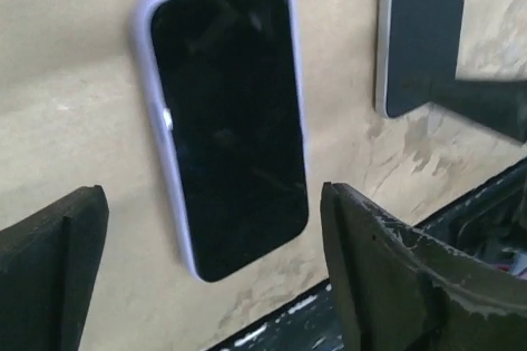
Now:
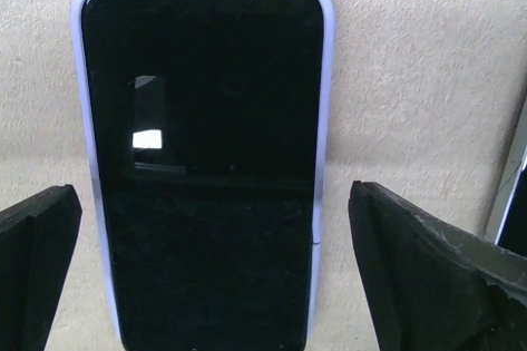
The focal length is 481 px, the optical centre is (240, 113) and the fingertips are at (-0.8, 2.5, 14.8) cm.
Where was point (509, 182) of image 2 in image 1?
[382, 72]
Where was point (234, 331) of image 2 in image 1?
[269, 224]
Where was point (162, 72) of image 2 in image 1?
[203, 56]
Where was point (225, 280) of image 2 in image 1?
[259, 189]
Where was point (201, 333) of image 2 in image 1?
[249, 237]
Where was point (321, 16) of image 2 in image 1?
out of view
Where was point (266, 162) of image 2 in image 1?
[272, 97]
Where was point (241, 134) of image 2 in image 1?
[255, 83]
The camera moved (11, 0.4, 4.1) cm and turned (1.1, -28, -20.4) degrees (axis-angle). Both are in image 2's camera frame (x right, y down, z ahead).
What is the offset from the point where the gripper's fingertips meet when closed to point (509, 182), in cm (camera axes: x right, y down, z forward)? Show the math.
In image 1: (382, 72)
Lens distortion: small
Corrected for the turn = (382, 72) rotated by (-1.1, 28, 20.4) degrees = (712, 191)
Parallax in x = 712 - 509 = 203 px
Pixels from centre = 712 - 240 = 472 px
Depth = (focal length * move right - pixels from centre * move ahead) / parallax = (481 * 11 - 472 * 4.1) / 203 = (5291 - 1935.2) / 203 = 3355.8 / 203 = 16.5 cm
Right of the camera ~ 9.4 cm
Down from the camera ~ 2.4 cm
Offset = (right, down, depth) - fingertips = (9.4, 2.4, 16.5) - (-0.8, 2.5, 14.8) = (10.2, -0.1, 1.7) cm
If I closed now, would that point be between the fingertips? no
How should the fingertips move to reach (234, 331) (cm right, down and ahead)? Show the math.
In image 1: (269, 224)
Lens distortion: small
Corrected for the turn = (269, 224) rotated by (-1.1, 28, 20.4) degrees = (476, 300)
Parallax in x = 476 - 234 = 242 px
Pixels from centre = 476 - 240 = 236 px
Depth = (focal length * move right - pixels from centre * move ahead) / parallax = (481 * 11 - 236 * 4.1) / 242 = (5291 - 967.6) / 242 = 4323.4 / 242 = 17.9 cm
Right of the camera = (x - centre x) * depth / focal length = (234 - 240) * 17.9 / 481 = -0.2 cm
Down from the camera = (y - centre y) * depth / focal length = (331 - 113) * 17.9 / 481 = 8.1 cm
Offset = (right, down, depth) - fingertips = (-0.2, 8.1, 17.9) - (-0.8, 2.5, 14.8) = (0.6, 5.6, 3.1) cm
If I closed now, would that point be between the fingertips? no
